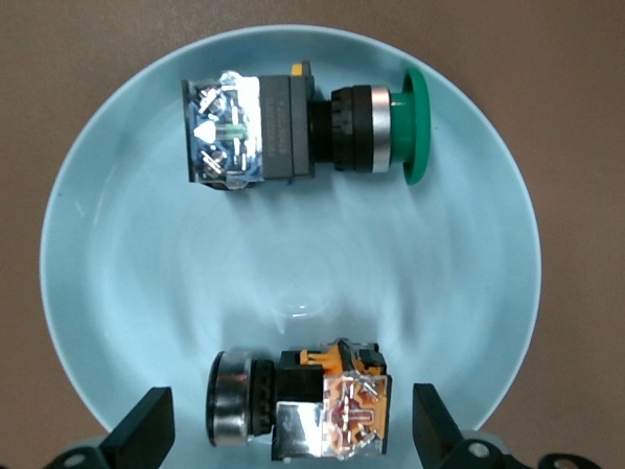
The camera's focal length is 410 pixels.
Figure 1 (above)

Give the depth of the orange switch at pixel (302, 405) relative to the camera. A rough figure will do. 6 inches
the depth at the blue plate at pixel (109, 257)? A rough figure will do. 7 inches
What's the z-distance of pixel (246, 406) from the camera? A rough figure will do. 6 inches
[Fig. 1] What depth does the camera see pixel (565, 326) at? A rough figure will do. 7 inches
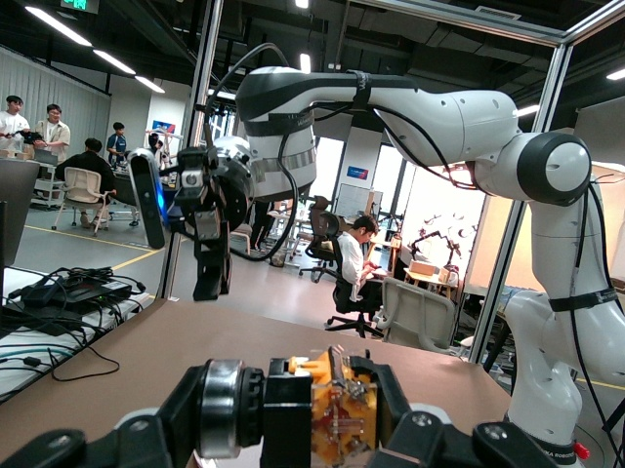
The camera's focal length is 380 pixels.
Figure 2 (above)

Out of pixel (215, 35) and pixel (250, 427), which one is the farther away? pixel (215, 35)
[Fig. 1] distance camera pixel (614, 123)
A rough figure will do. 6 inches
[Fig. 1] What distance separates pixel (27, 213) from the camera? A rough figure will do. 7 inches
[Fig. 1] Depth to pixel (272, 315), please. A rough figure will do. 7 inches
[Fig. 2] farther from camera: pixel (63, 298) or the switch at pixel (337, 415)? pixel (63, 298)
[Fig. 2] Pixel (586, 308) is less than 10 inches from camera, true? no
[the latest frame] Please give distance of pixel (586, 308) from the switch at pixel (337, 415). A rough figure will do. 25 inches
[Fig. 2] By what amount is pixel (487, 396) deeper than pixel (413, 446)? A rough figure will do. 42 inches
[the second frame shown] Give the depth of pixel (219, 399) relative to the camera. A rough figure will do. 5 inches
